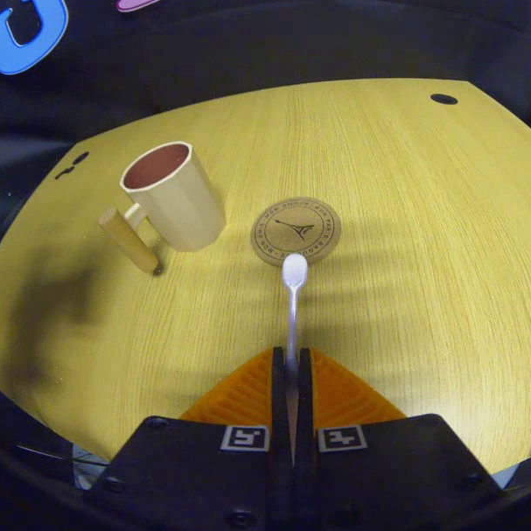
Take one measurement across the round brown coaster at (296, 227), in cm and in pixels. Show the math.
True size ≈ 9.1 cm
Edge pixels: (251, 234), (340, 227)
Apparent size = √((340 − 251)² + (234 − 227)²) = 89 px
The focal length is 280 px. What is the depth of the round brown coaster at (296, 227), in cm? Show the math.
Depth = focal length × true size / apparent size = 280 × 9.1 / 89 = 28.6 cm
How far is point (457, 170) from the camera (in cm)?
29.2
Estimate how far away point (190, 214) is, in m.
0.256
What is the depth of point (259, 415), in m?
0.076
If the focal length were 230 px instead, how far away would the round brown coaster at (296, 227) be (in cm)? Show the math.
Depth = focal length × true size / apparent size = 230 × 9.1 / 89 = 23.5 cm
